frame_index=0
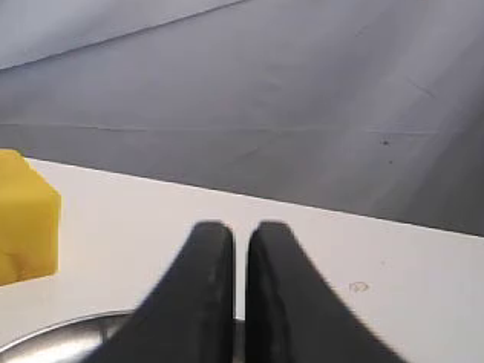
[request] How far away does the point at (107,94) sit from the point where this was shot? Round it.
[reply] ~1.3 m.
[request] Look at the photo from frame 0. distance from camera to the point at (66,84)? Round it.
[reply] ~1.2 m.
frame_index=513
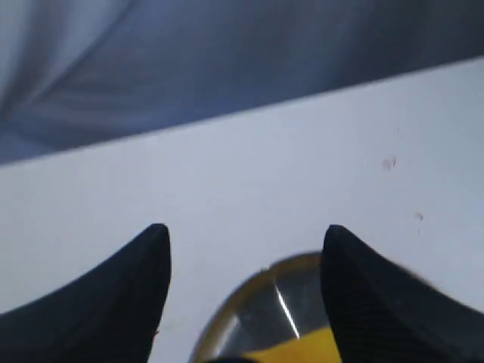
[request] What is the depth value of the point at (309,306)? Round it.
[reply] ~0.4 m.
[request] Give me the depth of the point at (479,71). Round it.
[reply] ~0.5 m.
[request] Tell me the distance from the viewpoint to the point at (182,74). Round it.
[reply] ~0.6 m.
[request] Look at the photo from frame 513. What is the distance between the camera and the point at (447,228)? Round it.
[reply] ~0.4 m.
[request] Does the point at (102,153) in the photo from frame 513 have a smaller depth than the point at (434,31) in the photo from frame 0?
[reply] Yes.
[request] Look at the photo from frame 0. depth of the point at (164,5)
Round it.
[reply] ~1.2 m.
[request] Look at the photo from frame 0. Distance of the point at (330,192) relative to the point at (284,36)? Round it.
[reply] ~0.3 m.
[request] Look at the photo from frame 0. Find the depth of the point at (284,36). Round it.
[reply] ~1.2 m.
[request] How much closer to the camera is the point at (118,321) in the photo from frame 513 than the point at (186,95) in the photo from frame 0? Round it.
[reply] 1.2 m.
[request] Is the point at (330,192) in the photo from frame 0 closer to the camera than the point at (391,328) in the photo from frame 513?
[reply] No.
